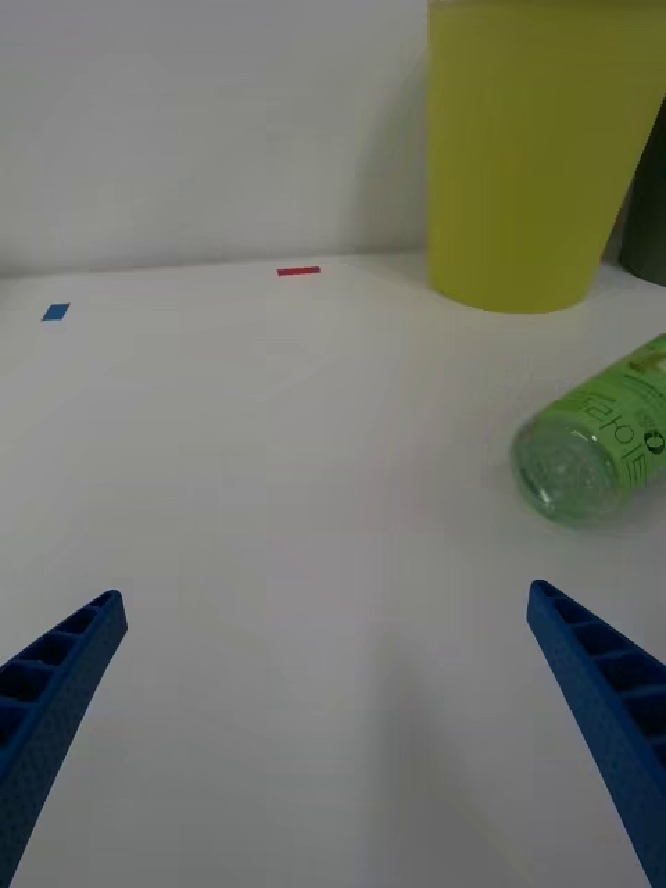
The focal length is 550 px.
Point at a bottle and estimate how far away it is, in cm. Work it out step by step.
Position in the image: (597, 451)
Opposite edges: (578, 385), (642, 487)
Size in the image = sqrt((642 - 578)^2 + (487 - 385)^2) = 120 px
Physical size: about 6.2 cm
Depth = focal length * physical size / size in the image = 550 * 6.2 / 120 = 28.4 cm
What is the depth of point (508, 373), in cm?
41.6
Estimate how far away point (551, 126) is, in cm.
39.6
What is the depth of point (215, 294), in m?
0.543
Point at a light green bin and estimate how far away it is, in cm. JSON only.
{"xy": [536, 153], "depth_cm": 41.1}
